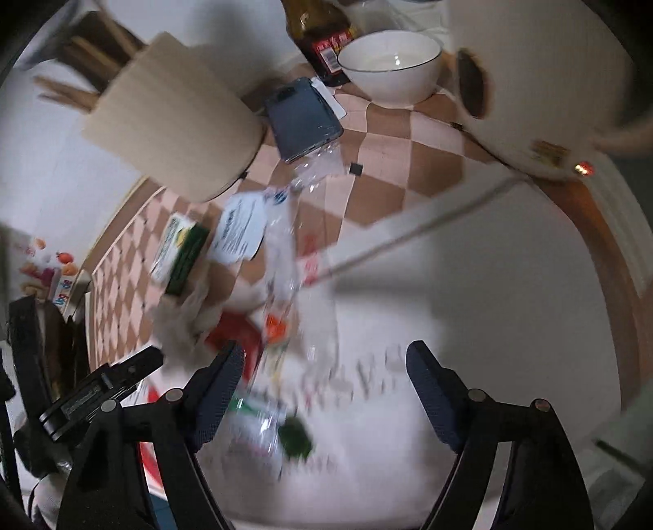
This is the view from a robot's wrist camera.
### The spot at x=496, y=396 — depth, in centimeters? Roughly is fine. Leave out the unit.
13

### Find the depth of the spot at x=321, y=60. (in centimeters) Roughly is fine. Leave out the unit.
21

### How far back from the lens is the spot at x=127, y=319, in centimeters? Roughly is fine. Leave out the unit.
32

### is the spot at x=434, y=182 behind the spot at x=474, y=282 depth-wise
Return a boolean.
true

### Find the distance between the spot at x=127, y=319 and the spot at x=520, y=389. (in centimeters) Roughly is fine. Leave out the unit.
50

